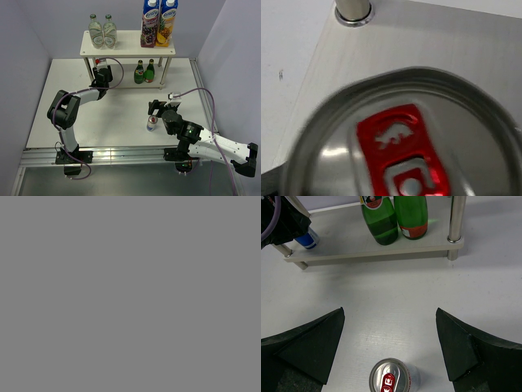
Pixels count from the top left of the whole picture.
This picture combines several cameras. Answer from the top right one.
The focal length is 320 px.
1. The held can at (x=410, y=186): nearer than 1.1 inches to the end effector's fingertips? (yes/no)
No.
